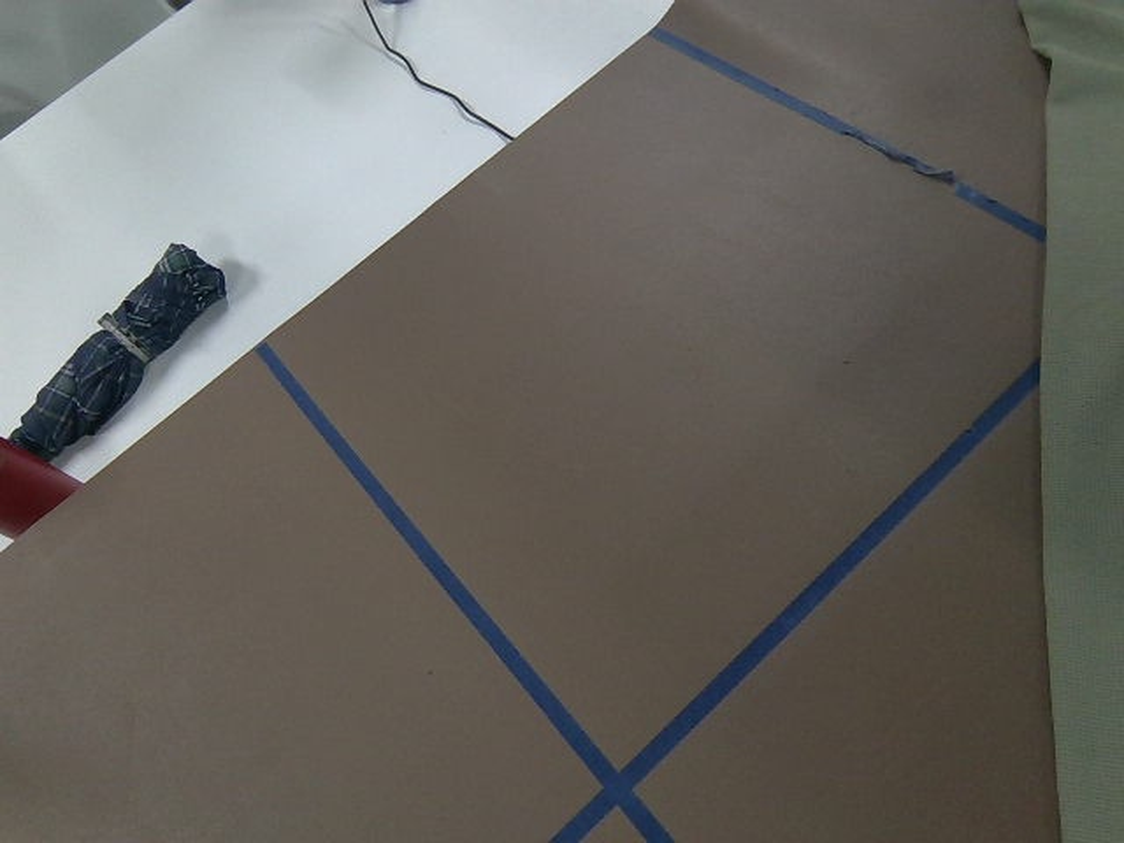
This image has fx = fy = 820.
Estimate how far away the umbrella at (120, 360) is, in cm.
70.5
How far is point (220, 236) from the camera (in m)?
0.833
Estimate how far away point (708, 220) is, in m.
0.560
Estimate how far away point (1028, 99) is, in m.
0.544
